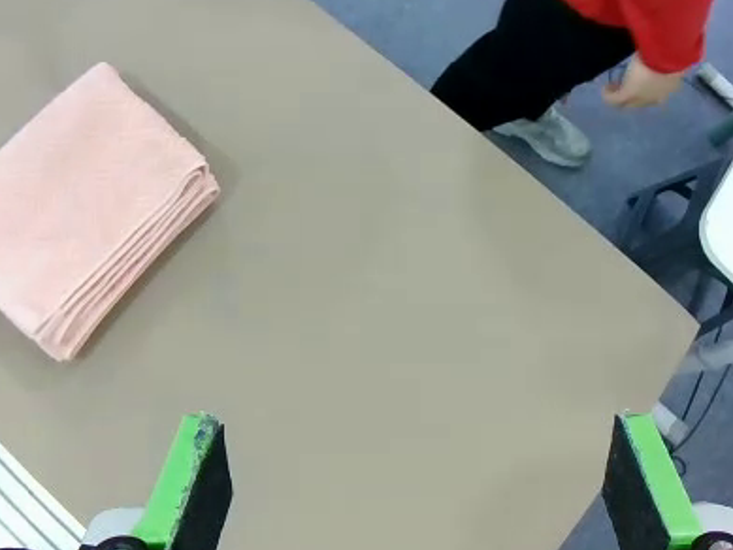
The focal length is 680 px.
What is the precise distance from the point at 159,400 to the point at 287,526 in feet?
0.583

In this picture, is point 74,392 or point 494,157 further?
point 494,157

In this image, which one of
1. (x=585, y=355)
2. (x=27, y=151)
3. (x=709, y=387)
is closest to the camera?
(x=27, y=151)

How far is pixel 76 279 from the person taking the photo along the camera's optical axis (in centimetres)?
61.2

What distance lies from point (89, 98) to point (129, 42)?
0.115m

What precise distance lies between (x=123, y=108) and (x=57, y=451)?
35.6 cm

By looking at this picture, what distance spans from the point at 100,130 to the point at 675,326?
26.45 inches

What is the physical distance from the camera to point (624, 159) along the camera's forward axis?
6.008ft

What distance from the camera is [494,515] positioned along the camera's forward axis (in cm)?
66.3

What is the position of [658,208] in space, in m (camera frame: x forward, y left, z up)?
(1.724, -0.791, 0.179)

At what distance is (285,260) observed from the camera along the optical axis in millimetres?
698

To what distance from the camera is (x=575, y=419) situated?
2.282ft

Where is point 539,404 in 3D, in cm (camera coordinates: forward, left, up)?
(69.5, -18.2, -13.7)

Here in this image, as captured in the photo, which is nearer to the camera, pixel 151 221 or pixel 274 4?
pixel 151 221

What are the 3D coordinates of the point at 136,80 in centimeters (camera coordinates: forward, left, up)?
(72.2, 26.3, 22.0)

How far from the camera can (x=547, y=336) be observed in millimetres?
713

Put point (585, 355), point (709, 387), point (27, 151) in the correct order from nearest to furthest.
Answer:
point (27, 151), point (585, 355), point (709, 387)

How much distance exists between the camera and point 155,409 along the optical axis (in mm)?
648

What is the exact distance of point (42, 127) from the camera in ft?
2.110

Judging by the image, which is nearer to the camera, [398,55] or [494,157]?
[494,157]

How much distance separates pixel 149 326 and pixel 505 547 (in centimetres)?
42.9

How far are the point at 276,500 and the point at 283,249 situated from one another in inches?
10.02

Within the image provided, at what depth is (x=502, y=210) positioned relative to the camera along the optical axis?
73.8 cm
